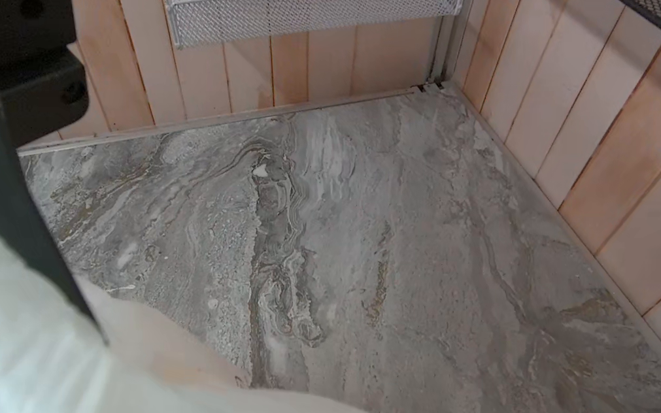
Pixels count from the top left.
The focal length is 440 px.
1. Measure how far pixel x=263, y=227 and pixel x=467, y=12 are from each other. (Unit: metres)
Approximately 0.402 metres
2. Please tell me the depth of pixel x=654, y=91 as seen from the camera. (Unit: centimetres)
Approximately 40.8 centimetres
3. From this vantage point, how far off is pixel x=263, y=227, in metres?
Approximately 0.481 metres
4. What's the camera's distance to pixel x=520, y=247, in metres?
Approximately 0.467 metres
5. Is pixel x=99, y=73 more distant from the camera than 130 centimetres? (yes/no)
No
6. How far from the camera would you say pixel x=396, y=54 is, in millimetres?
Approximately 652 millimetres
